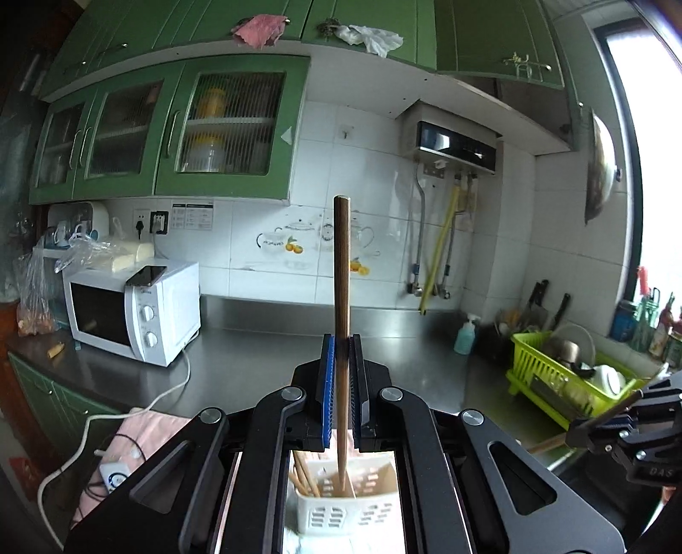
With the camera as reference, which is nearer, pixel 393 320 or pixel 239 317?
pixel 239 317

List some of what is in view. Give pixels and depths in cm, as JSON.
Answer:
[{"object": "microwave", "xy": [136, 315], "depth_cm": 52.1}, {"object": "brown chopstick", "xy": [341, 298], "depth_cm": 11.9}]

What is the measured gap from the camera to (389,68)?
53.5cm

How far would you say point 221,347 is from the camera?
2.558ft

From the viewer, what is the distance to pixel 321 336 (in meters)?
0.996

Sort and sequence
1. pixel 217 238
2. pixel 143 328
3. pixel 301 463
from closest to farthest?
pixel 301 463 < pixel 143 328 < pixel 217 238

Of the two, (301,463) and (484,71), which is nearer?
(301,463)

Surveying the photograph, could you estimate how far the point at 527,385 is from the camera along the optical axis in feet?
1.934

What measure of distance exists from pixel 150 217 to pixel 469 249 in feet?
4.362

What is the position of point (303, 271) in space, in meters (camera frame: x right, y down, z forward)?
(-0.147, -0.014, 0.965)

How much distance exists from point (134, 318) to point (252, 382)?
1.201 feet

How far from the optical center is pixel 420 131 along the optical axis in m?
0.741

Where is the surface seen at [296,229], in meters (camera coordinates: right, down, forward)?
(-0.168, -0.167, 0.927)

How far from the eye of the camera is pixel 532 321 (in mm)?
901

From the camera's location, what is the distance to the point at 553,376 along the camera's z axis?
0.499 m

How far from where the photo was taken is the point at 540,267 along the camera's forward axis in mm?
882

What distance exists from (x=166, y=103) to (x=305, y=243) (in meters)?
0.676

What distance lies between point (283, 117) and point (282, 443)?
0.659 m
